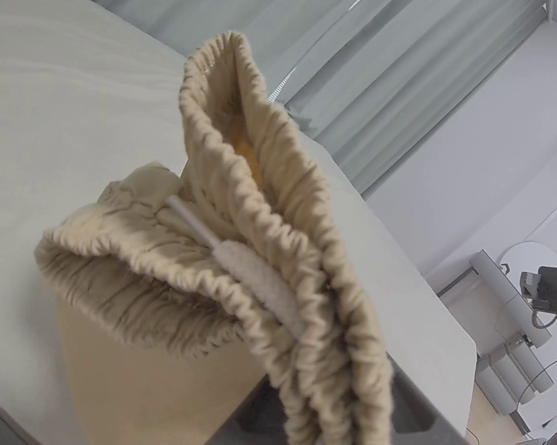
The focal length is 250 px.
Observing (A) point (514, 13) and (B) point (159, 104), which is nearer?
(B) point (159, 104)

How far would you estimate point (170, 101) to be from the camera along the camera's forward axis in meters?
0.528

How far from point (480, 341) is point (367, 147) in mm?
2165

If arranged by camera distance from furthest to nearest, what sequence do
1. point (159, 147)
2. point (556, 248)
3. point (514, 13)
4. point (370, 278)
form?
point (556, 248) → point (514, 13) → point (370, 278) → point (159, 147)

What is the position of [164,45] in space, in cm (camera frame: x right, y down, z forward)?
(-48.2, -68.0, 83.0)

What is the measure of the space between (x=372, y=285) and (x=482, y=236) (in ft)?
6.840

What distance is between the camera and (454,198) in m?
1.730

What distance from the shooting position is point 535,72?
1.199 m

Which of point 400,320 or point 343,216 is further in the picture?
point 343,216

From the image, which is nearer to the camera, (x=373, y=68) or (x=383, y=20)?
(x=383, y=20)

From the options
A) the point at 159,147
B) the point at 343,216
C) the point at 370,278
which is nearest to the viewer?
the point at 159,147

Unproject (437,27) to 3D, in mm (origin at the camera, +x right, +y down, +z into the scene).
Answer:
(911, -1203, 1051)

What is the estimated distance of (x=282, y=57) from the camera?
3.538 feet

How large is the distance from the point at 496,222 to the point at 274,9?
2427mm

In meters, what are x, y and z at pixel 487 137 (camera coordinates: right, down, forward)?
(1.696, -0.710, 1.526)

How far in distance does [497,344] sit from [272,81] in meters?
2.865

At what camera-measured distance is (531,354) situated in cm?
121.5

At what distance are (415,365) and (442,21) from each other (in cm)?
178.1

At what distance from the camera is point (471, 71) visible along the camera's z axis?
4.519 ft

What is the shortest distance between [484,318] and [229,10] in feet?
9.774

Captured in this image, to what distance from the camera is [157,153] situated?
0.375m

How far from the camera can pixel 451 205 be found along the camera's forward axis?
68.82 inches

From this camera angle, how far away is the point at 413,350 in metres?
0.455
